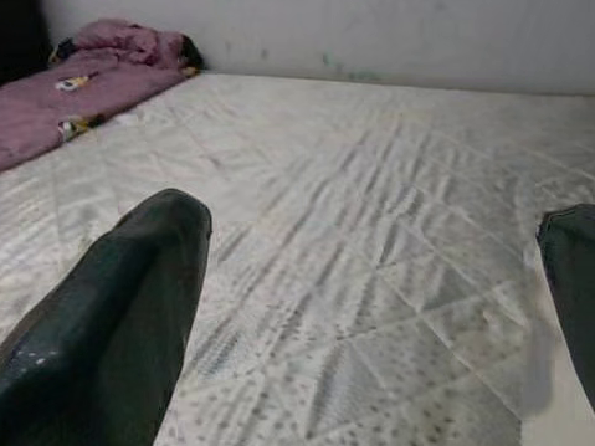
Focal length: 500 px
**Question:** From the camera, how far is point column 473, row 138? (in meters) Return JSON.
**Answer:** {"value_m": 1.007}

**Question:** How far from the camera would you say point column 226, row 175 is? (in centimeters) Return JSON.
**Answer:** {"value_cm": 94.3}

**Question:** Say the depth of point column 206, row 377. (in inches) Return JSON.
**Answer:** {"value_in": 21.7}

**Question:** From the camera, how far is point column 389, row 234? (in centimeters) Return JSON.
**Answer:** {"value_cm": 74.7}

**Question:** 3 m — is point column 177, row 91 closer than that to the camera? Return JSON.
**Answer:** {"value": true}

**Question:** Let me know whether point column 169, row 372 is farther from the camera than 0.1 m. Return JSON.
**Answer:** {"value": false}

